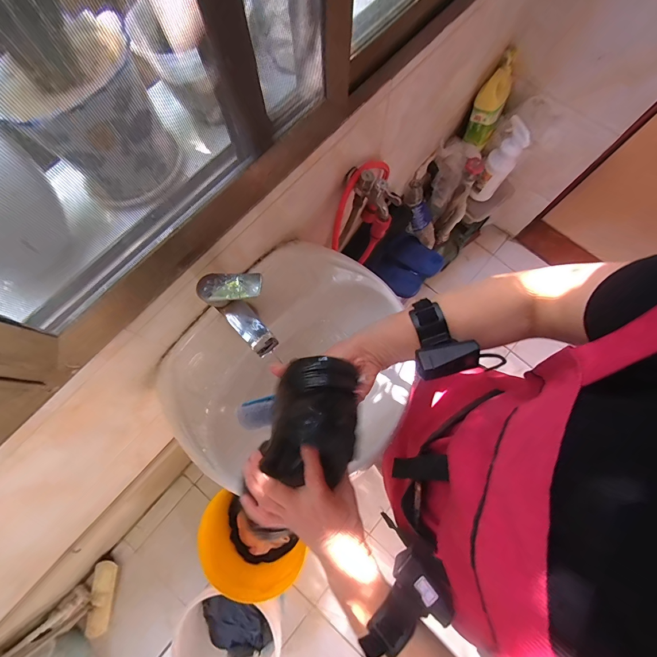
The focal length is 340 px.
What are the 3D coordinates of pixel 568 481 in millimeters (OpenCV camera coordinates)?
(174, 111, 244)

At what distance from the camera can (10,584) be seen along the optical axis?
0.718 metres

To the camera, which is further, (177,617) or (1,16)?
(177,617)

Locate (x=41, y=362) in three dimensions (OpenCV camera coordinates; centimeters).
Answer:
(-33.4, 4.0, 39.1)

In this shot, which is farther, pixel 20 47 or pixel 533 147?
pixel 533 147

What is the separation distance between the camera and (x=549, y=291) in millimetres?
371

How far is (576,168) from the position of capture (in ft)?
3.682

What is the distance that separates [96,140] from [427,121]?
933 mm

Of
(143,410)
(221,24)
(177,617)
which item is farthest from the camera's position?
(177,617)

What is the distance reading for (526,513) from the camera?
9.83 inches

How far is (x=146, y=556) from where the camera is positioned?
1.193 metres

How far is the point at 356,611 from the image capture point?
1.141 ft

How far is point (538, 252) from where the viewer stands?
56.88 inches

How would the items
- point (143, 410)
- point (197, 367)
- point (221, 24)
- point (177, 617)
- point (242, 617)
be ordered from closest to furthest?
point (221, 24) < point (197, 367) < point (143, 410) < point (242, 617) < point (177, 617)

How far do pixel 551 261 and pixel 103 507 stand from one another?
1793 millimetres

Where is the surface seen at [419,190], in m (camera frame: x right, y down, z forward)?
(0.289, -0.438, 1.068)

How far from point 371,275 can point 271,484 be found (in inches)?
16.82

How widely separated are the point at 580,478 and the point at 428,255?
0.824 meters

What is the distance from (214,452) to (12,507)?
0.320 meters

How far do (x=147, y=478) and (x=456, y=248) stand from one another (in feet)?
4.301

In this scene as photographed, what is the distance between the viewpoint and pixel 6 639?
3.080 ft

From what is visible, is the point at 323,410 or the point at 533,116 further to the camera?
the point at 533,116

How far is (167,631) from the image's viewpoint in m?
1.145
